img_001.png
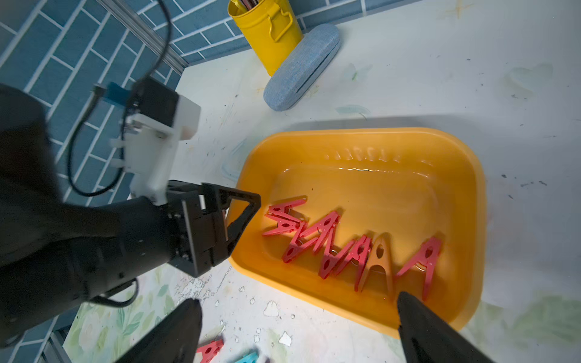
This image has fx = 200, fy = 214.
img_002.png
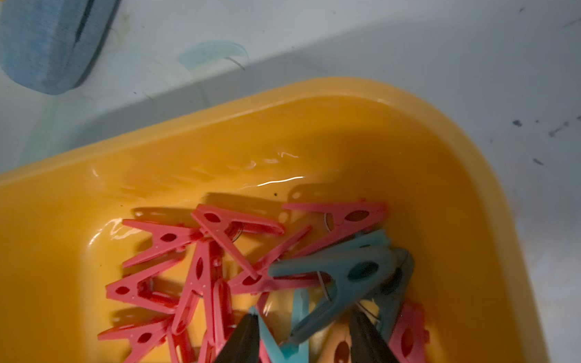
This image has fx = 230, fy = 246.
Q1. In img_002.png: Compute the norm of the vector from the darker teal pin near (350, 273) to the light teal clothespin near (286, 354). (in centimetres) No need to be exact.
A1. 5

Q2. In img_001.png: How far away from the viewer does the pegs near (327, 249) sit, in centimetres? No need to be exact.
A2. 25

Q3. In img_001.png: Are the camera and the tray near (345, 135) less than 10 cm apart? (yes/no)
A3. no

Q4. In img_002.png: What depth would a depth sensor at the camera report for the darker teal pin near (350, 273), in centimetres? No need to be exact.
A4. 10

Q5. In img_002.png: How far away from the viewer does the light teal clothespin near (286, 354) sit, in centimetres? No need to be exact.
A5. 12

